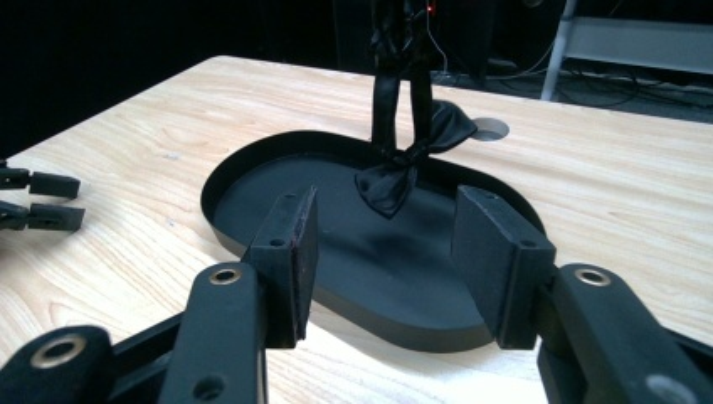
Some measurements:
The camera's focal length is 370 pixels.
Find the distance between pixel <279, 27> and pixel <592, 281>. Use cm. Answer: Approximately 175.7 cm.
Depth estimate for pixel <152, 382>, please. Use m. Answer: 0.061 m.
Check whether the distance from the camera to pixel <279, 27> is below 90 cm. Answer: nope
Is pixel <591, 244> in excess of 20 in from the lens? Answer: nope
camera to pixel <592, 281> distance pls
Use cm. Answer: I'd say 6.6 cm.
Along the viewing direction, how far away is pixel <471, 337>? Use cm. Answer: The depth is 21.1 cm.
